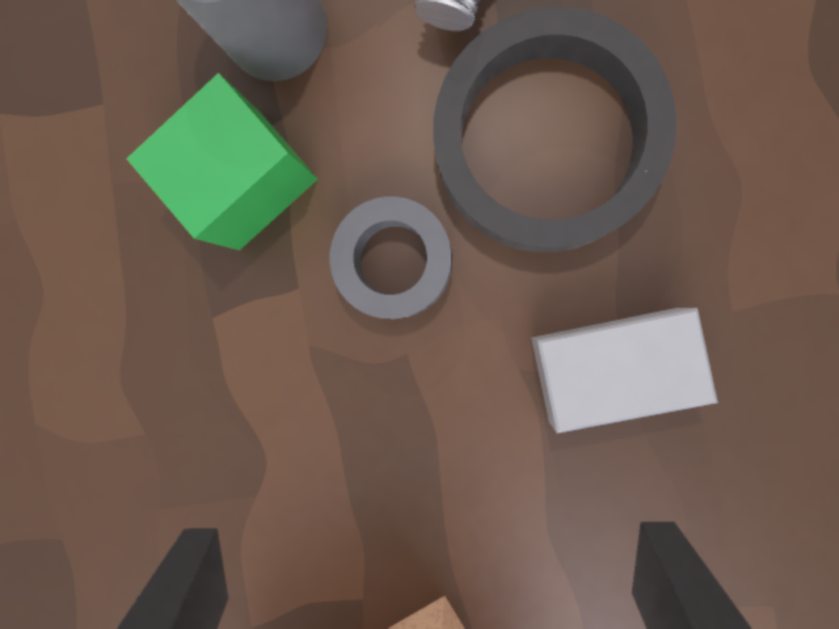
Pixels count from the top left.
how far till the fingertips are even with the block located at (222, 167)
In metres, please.
Answer: Around 0.172 m to go.
how far till the fingertips are even with the roll of tape located at (584, 49)
In metres, please.
Answer: Around 0.210 m to go.
how far till the fingertips are even with the point at (5, 127)
In metres, please.
Answer: Around 0.238 m to go.
how far till the fingertips are even with the block located at (624, 370)
In metres, please.
Answer: Around 0.151 m to go.
